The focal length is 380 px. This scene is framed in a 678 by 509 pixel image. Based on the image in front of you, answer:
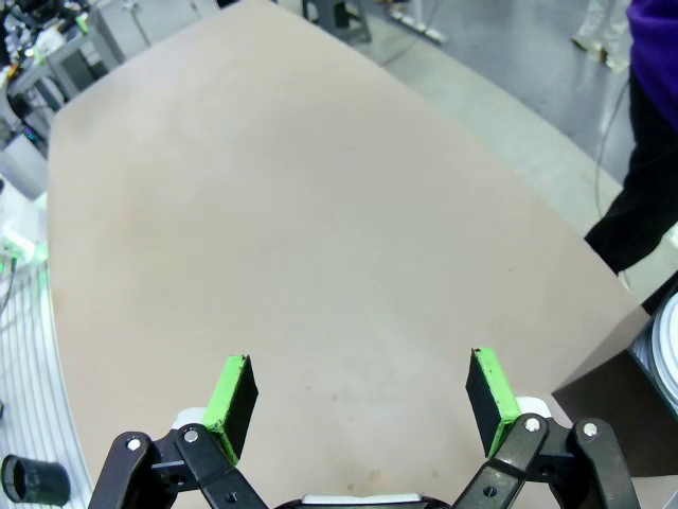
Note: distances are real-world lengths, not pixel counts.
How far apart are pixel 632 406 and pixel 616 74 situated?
2.504 metres

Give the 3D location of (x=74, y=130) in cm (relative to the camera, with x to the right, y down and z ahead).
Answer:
(-55.7, -28.2, 64.8)

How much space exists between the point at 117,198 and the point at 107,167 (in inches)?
3.78

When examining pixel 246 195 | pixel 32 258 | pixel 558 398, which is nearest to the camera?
pixel 558 398

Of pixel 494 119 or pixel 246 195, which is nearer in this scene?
pixel 246 195

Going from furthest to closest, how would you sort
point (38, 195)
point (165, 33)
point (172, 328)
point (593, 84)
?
point (165, 33), point (38, 195), point (593, 84), point (172, 328)

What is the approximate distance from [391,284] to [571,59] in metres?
2.375

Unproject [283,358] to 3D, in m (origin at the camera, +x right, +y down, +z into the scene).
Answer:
(-0.053, 0.089, 0.359)

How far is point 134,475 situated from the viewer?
2.89 inches

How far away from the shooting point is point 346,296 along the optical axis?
14.90 inches

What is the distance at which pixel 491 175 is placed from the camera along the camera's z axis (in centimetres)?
42.0

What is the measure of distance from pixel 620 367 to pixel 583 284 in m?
0.176

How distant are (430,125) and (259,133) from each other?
23.5cm

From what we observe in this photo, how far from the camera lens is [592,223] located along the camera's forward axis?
132.1 cm

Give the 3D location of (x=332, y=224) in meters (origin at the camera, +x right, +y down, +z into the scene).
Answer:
(-0.007, -0.044, 0.421)

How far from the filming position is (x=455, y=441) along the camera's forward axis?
29.9 centimetres

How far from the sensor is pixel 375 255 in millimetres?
395

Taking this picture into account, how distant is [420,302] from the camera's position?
363mm

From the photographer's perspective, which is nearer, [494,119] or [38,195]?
[494,119]

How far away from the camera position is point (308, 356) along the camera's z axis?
35.6cm

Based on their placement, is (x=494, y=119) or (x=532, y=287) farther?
(x=494, y=119)

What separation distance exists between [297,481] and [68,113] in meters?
0.896

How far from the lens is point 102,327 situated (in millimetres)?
411
